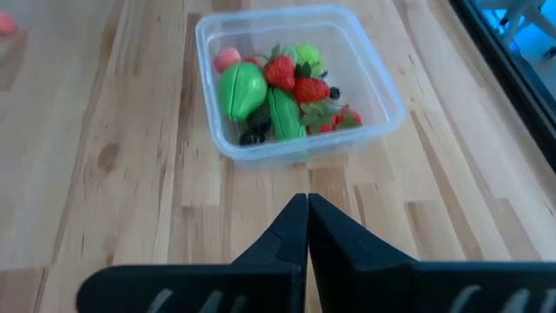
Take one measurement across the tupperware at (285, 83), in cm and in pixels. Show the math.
Physical span ~ 17.4 cm
Opposite edges: (204, 94), (387, 71)
Span in pixels = sqrt((387 - 204)**2 + (94 - 71)**2) = 184 px
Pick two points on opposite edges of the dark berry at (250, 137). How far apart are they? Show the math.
Physical span ~ 2.5 cm
Opposite edges: (240, 137), (264, 137)
Span in pixels = 264 - 240 = 24 px
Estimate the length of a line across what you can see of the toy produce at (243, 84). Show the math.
Physical span ~ 5.9 cm
Opposite edges: (243, 63), (243, 120)
Span in pixels = 120 - 63 = 57 px
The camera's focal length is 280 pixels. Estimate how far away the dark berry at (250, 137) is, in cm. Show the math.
Depth = focal length * physical span / span in pixels = 280 * 2.5 / 24 = 29.2 cm
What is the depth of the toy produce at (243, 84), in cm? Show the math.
Depth = focal length * physical span / span in pixels = 280 * 5.9 / 57 = 29.0 cm
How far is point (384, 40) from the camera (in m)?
0.398
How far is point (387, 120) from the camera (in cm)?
26.1
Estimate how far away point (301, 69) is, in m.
0.310
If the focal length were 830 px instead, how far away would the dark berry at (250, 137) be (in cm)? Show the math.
Depth = focal length * physical span / span in pixels = 830 * 2.5 / 24 = 86.5 cm
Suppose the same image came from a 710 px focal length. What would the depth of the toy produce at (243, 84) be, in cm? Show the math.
Depth = focal length * physical span / span in pixels = 710 * 5.9 / 57 = 73.5 cm
